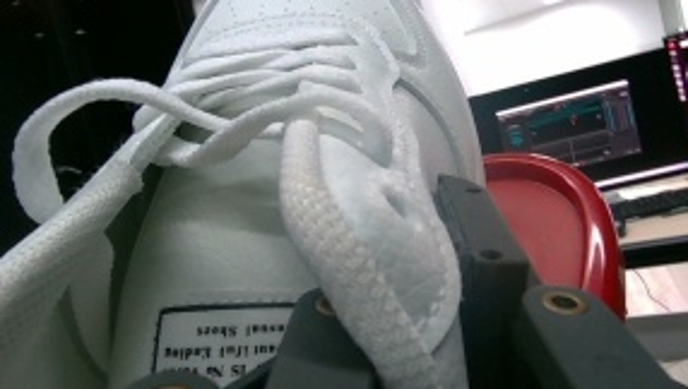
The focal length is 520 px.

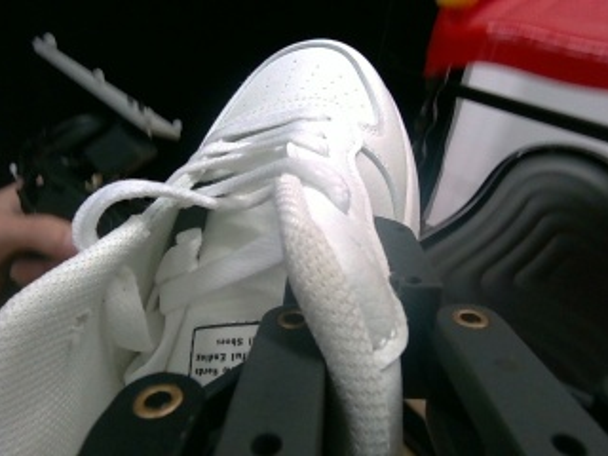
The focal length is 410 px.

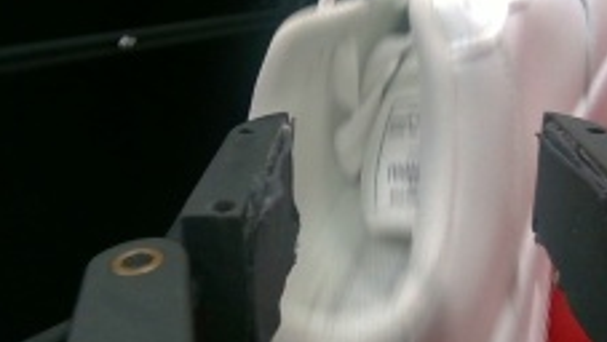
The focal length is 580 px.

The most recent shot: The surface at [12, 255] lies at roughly one hundred eleven centimetres from the camera.
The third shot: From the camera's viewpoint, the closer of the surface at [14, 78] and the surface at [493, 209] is the surface at [493, 209].
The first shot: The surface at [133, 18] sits one hundred fifty centimetres from the camera.
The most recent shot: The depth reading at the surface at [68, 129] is one hundred twelve centimetres.
